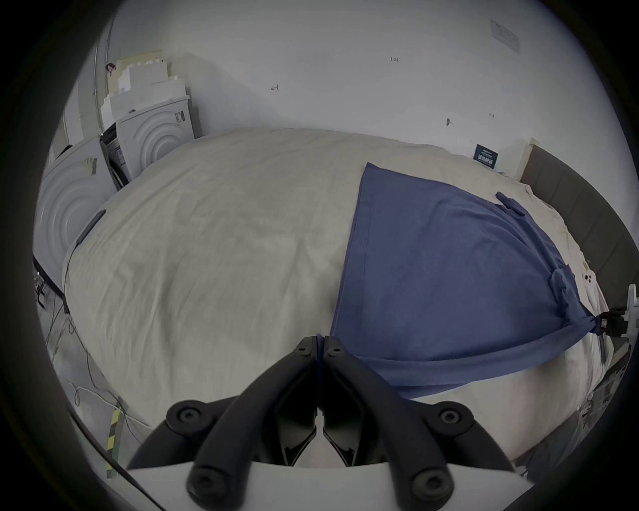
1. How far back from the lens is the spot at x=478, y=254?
0.228m
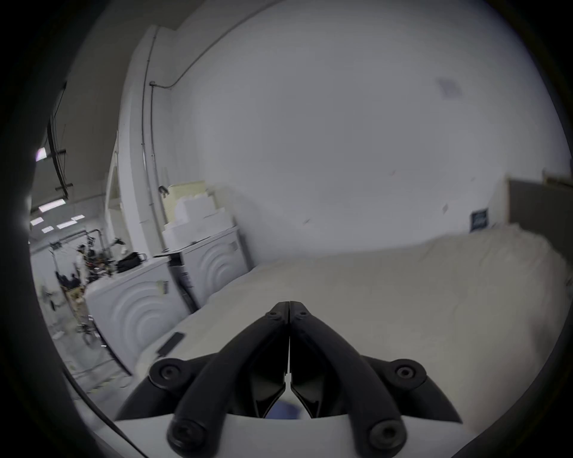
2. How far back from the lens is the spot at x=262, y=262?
1.537m
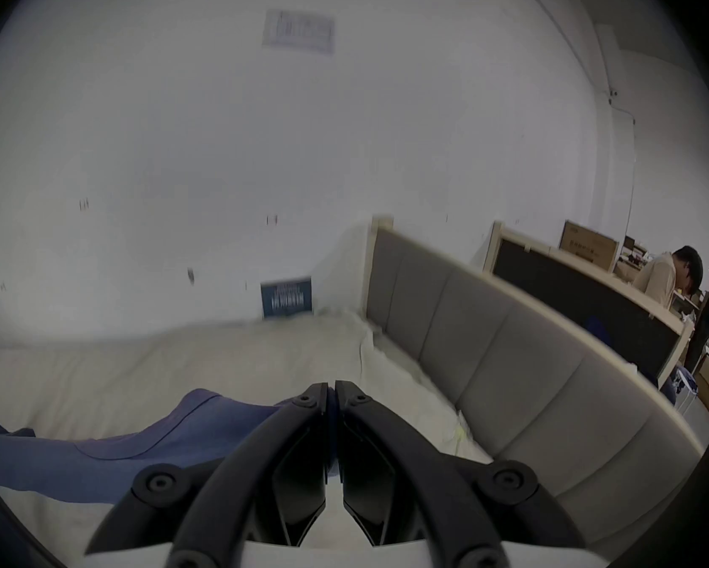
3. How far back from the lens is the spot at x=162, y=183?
0.481m
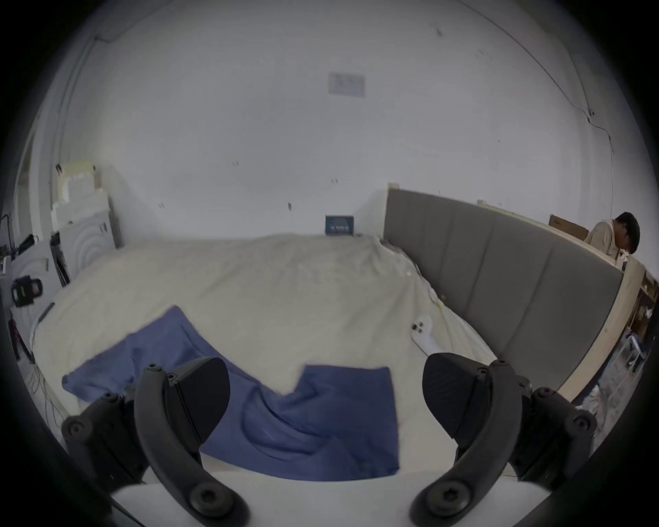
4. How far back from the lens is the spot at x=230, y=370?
0.326m
